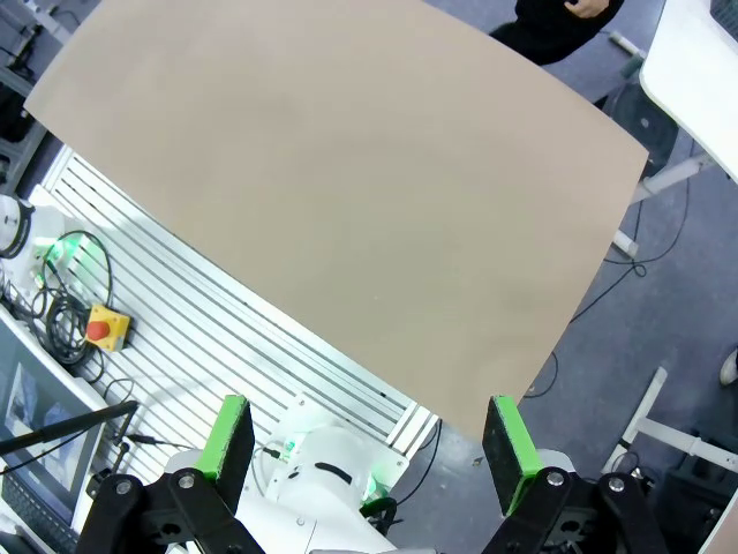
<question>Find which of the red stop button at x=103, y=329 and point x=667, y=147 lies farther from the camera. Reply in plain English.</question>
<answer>Depth comparison of the red stop button at x=103, y=329 and point x=667, y=147: the farther is point x=667, y=147.</answer>
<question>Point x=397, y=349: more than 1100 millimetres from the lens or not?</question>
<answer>no</answer>
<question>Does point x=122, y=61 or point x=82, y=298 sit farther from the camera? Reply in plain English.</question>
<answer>Between point x=82, y=298 and point x=122, y=61, the one that lies farther from the camera is point x=82, y=298.</answer>
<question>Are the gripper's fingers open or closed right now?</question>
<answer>Open, with a wide gap</answer>
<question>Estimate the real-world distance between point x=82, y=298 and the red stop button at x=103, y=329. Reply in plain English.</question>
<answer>Measured in 3D, the distance from point x=82, y=298 to the red stop button at x=103, y=329 is 167 millimetres.</answer>
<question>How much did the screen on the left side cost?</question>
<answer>I can't tell its price from a photo.</answer>
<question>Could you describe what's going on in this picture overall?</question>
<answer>The camera looks down on a workspace with a large, bare tan surface beside a slatted metal platform. Robot equipment, loose black cables and a screen sit around the platform, and two gripper fingers with green parts reach in from the bottom. Part of a person in dark clothing is visible at the top, and the floor is grey.</answer>
